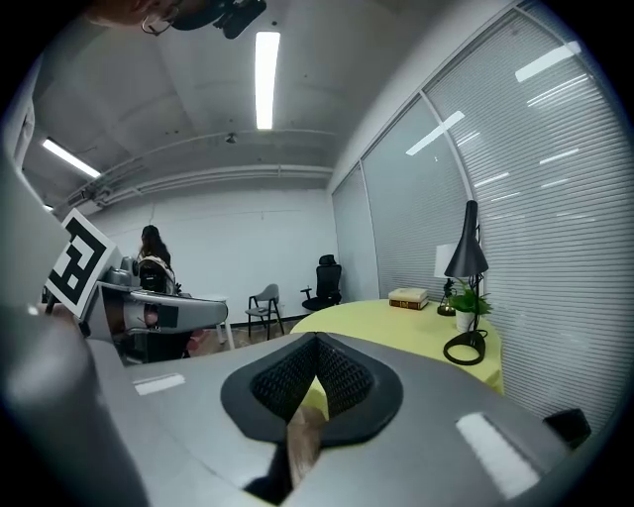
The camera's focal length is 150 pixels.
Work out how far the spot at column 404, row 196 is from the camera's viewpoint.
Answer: 1.186 m.
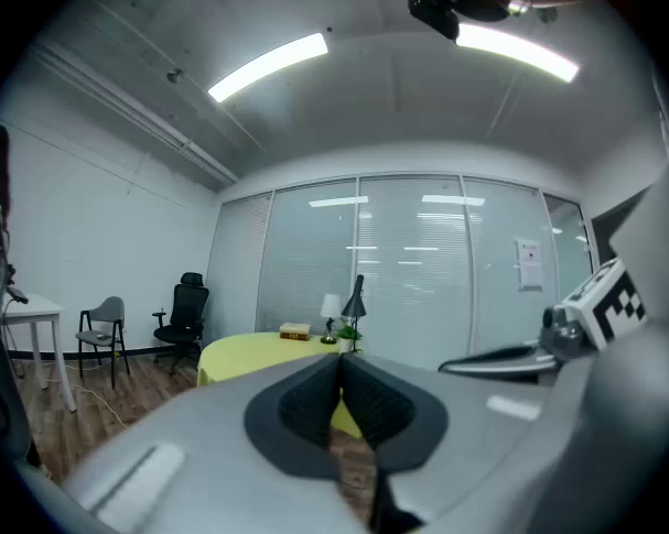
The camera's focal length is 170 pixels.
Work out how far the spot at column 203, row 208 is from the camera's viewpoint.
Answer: 2.174 m.
